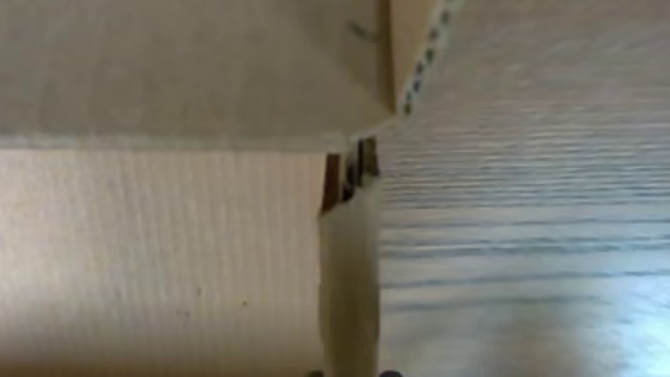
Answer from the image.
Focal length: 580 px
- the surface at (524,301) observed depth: 20.8 centimetres
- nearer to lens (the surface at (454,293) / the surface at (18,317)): the surface at (18,317)
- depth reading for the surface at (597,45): 19.0 centimetres
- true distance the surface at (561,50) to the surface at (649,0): 3.4 centimetres
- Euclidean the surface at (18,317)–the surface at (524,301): 16.4 centimetres
